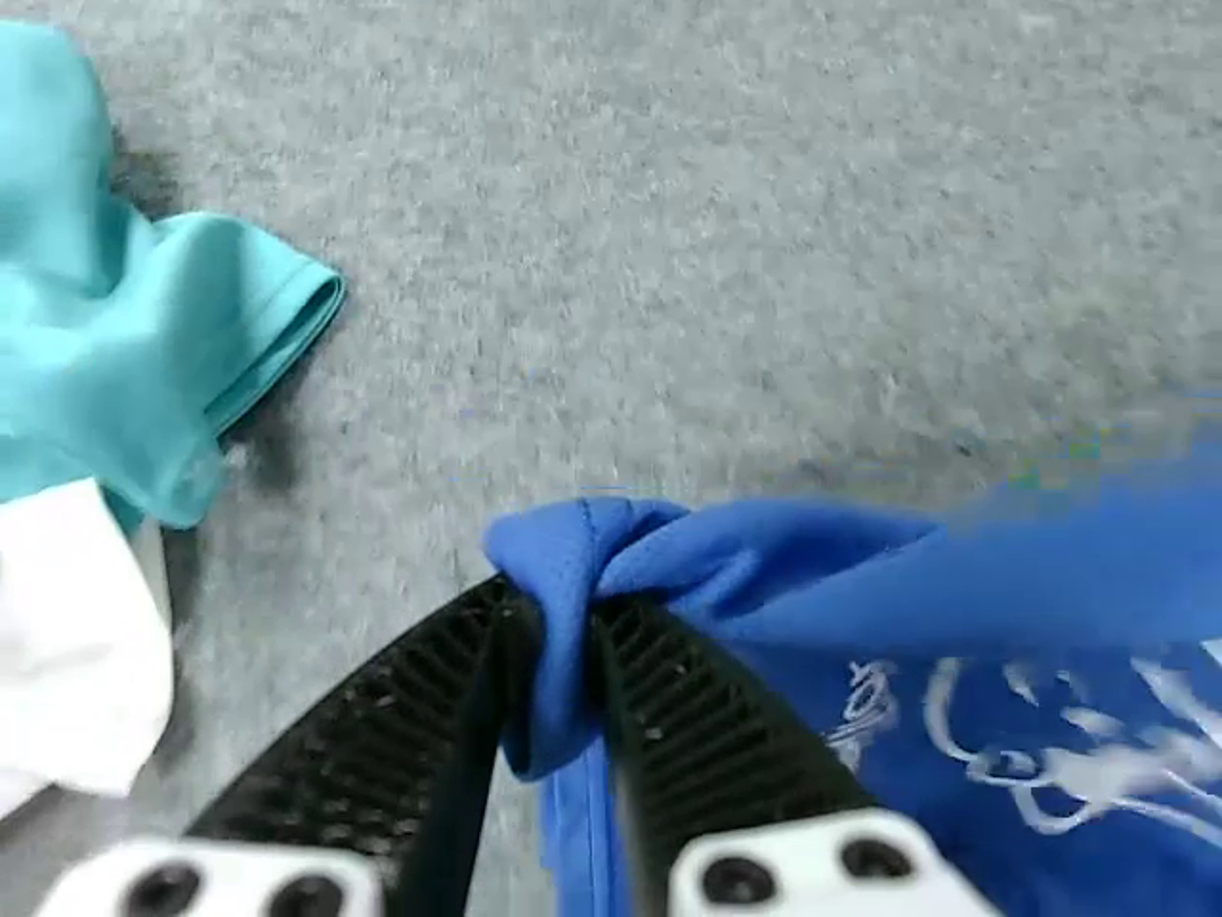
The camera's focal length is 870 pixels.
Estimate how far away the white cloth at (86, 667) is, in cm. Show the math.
True span ≈ 8.7 cm
Opposite edges: (86, 482), (86, 789)
Span in the image = 789 - 482 = 307 px
Depth = focal length × true span / span in the image = 870 × 8.7 / 307 = 24.7 cm
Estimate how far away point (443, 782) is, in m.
0.09
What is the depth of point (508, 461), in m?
0.29
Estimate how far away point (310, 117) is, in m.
0.33
